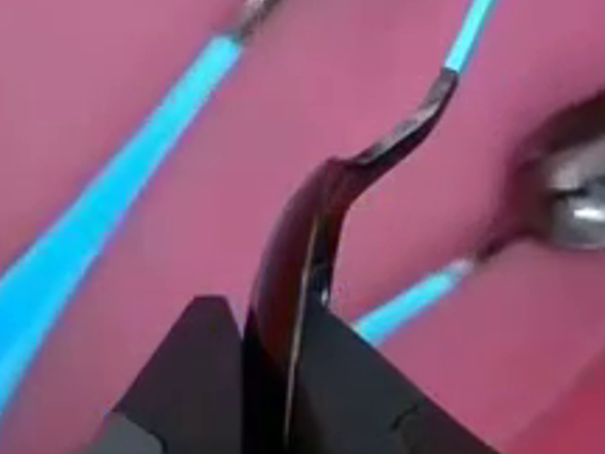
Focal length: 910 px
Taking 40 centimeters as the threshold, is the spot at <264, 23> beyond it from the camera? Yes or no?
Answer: no
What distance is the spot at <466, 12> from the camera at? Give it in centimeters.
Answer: I'd say 21.3 centimeters.
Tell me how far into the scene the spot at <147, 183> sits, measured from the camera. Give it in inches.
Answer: I'd estimate 7.3 inches.
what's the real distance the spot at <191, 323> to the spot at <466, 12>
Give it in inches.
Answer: Somewhere around 5.5 inches.
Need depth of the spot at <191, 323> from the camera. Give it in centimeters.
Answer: The camera is 9.5 centimeters from the spot at <191, 323>.
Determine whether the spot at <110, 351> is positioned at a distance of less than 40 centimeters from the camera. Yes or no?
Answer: yes
